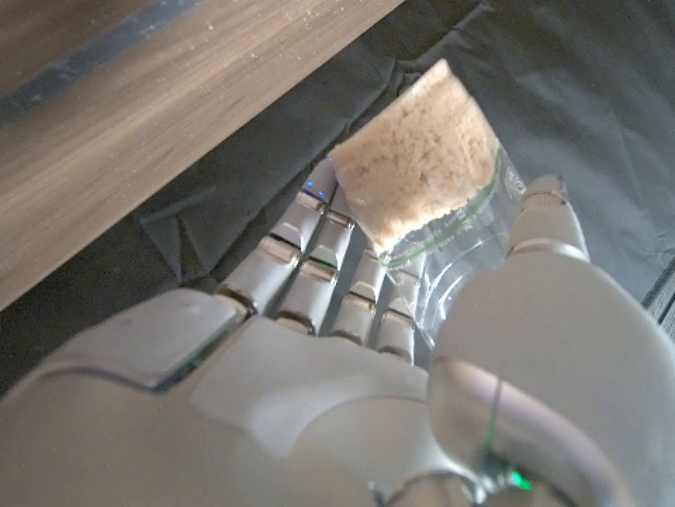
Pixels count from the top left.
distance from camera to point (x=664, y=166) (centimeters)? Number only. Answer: 67.3
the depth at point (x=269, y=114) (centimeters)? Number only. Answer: 45.1
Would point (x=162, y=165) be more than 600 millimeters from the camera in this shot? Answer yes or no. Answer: no
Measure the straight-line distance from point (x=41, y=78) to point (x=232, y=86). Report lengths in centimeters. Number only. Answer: 16.8
